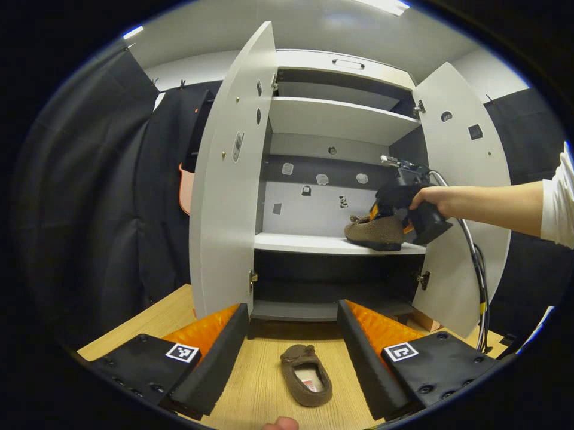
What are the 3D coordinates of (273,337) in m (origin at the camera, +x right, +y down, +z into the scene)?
(-0.045, 0.428, 0.479)

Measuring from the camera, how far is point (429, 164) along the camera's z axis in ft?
1.31

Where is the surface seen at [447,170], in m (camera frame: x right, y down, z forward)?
(0.382, -0.124, 0.326)

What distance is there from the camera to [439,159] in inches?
13.90

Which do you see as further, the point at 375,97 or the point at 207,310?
the point at 375,97

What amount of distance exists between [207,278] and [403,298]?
572mm

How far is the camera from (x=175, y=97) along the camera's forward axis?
87.1 cm

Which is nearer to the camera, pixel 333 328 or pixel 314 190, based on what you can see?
pixel 333 328

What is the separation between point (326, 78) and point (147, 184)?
3.196 ft

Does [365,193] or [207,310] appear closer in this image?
[207,310]

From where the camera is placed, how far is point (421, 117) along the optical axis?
406 mm

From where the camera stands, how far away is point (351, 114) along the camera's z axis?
1.727ft

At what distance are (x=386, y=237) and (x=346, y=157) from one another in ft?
1.56

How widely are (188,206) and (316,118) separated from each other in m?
0.74

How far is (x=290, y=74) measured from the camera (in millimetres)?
487

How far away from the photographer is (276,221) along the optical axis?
29.40 inches

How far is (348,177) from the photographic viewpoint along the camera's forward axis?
72.6 centimetres

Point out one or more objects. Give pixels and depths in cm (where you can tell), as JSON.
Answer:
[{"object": "white shelf", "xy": [299, 242]}, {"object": "shoe cabinet", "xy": [341, 119], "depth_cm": 57.5}, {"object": "worktop", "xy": [306, 376]}]
